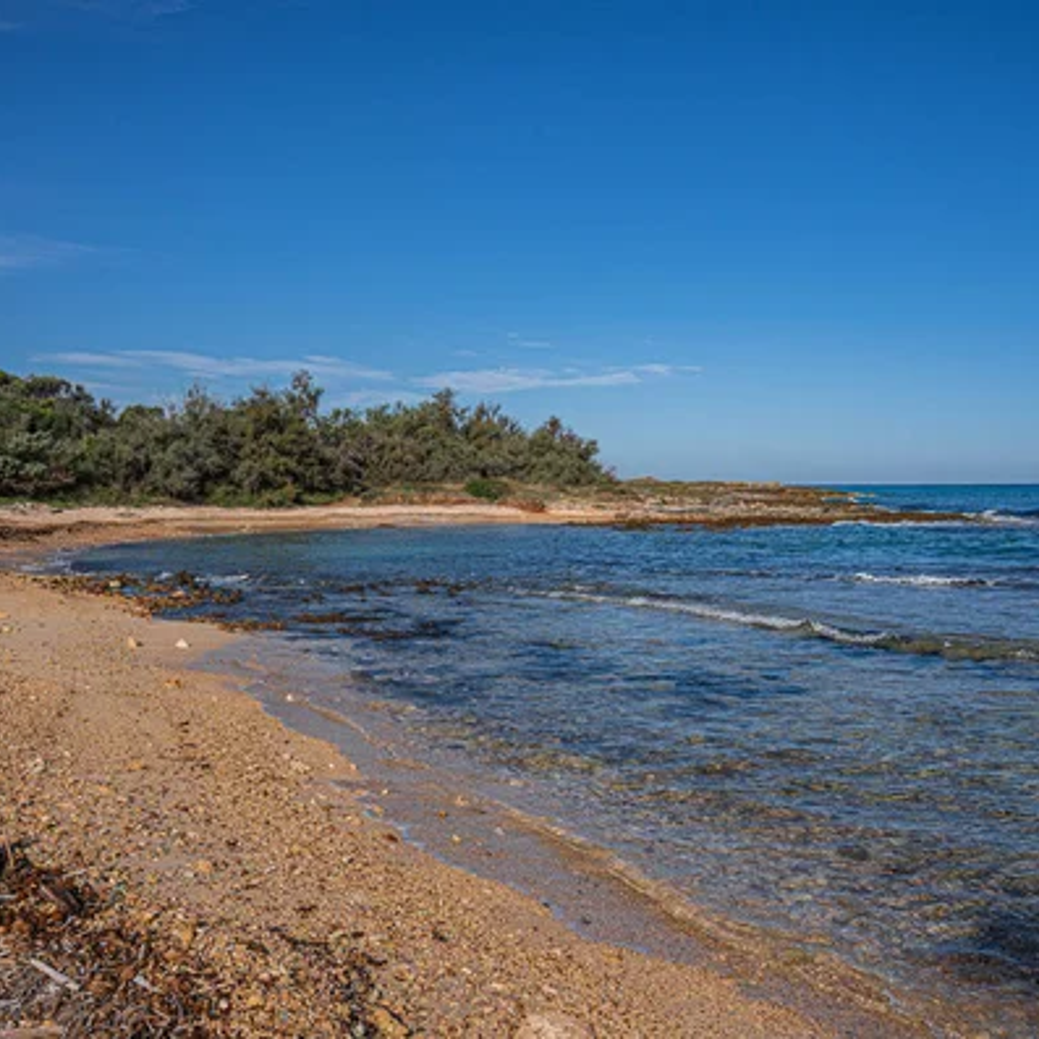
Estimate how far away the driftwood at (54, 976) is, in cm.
359.7
